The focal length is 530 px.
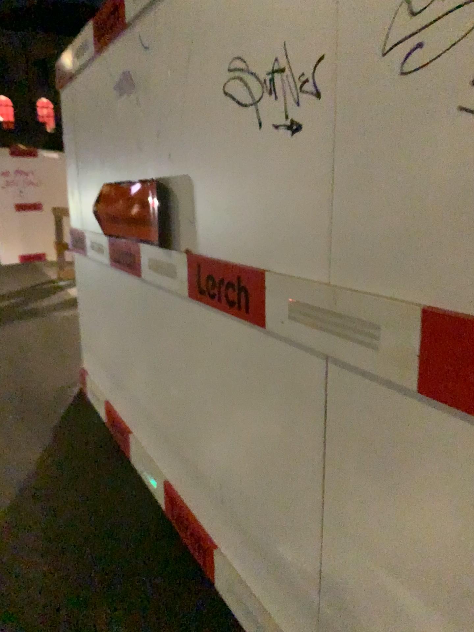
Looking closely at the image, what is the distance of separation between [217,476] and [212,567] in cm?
34

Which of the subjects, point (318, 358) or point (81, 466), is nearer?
point (318, 358)

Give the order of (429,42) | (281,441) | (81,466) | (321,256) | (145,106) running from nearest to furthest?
(429,42), (321,256), (281,441), (145,106), (81,466)

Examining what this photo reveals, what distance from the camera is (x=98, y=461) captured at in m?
2.66

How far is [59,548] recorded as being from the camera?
80.0 inches

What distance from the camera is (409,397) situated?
928mm

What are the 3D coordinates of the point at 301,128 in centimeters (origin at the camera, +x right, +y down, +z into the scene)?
(14, -39, 113)

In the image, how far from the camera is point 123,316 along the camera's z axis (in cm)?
254

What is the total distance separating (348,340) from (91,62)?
7.03 feet

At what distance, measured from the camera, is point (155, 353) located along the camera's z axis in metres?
2.14

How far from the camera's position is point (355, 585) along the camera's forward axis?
3.72ft

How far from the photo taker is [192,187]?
1.69m

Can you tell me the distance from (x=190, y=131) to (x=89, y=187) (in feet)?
4.46

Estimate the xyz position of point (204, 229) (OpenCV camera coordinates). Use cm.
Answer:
(-10, -25, 163)

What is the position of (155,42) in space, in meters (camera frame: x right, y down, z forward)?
(-0.27, -0.90, 1.79)

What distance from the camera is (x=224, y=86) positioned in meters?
1.40

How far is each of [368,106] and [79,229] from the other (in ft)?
7.68

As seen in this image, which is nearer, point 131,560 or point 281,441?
point 281,441

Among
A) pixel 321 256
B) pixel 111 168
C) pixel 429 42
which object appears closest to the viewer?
pixel 429 42

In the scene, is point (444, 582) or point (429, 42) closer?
point (429, 42)

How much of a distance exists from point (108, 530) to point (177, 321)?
926 mm

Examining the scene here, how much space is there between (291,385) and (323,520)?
0.32m

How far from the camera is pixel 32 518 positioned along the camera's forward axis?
87.1 inches
